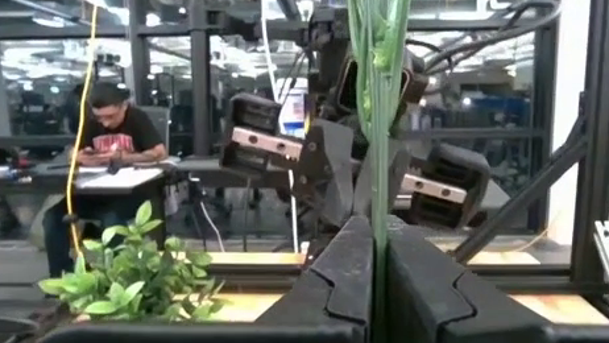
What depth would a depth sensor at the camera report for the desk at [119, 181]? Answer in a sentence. Looking through the camera, the desk at [119, 181] is about 1.96 m away.
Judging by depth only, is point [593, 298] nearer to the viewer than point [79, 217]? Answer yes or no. Yes
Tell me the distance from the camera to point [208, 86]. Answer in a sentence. Point [208, 86] sits 1.09 m from the camera.
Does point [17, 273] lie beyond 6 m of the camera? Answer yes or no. No
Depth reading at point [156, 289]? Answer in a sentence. The distance between the camera and point [156, 289] comes out to 0.42 m.
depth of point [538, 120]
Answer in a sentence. The estimated depth of point [538, 120] from the camera is 3.40 m.
